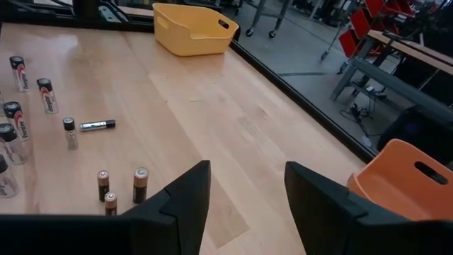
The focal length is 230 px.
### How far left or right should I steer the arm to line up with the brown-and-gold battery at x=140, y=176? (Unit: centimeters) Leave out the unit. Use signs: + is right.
-9.6

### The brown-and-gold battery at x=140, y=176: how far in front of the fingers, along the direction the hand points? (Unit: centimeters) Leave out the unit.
9.8

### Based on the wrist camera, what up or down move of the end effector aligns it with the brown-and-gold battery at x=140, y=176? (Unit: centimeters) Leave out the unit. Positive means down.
6.6

